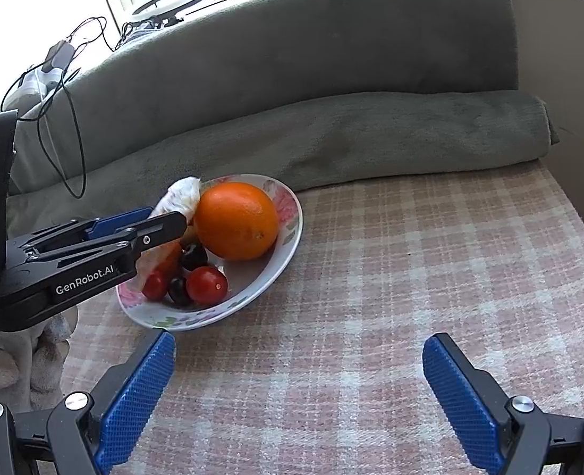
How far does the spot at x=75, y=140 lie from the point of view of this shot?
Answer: Approximately 37.8 cm
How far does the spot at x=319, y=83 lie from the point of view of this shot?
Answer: Approximately 30.9 cm
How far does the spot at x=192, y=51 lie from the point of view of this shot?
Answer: Approximately 29.4 cm
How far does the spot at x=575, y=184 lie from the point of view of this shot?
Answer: Approximately 33.4 cm
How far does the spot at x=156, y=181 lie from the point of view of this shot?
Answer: Approximately 35.6 cm
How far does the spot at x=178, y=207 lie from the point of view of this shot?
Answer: Approximately 22.0 cm
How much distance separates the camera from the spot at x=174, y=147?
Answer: Approximately 35.3 cm
